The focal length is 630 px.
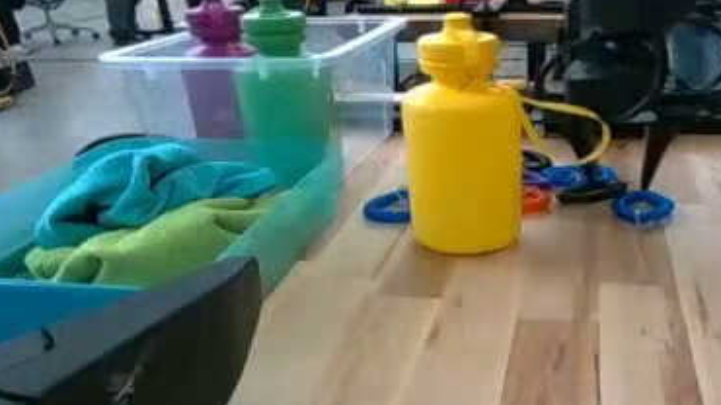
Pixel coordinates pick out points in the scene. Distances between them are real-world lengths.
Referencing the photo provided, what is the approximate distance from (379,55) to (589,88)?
28.9 centimetres

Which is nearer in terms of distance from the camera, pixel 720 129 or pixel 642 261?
pixel 642 261

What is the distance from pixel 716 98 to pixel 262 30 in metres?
0.519

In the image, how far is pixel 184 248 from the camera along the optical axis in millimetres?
432

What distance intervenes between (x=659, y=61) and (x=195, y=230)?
1.178ft

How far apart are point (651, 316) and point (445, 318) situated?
0.137 meters

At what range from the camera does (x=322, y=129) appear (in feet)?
1.962

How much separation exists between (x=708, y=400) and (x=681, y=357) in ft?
0.120

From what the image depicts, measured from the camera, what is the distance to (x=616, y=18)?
438 mm

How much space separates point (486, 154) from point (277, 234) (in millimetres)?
161

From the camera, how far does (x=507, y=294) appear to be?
1.436ft

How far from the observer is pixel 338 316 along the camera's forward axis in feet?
1.447

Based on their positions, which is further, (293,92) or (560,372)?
(293,92)

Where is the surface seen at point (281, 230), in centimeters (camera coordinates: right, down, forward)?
(-5.4, 2.0, 46.5)

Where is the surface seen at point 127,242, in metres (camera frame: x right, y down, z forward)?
(-0.148, 0.025, 0.432)

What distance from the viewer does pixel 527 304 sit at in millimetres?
425

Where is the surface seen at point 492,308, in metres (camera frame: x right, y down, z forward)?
(0.090, 0.072, 0.425)

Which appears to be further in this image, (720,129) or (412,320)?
(720,129)

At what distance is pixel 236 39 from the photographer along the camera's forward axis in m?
0.636

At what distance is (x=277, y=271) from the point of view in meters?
0.478

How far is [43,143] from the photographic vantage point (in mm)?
3055
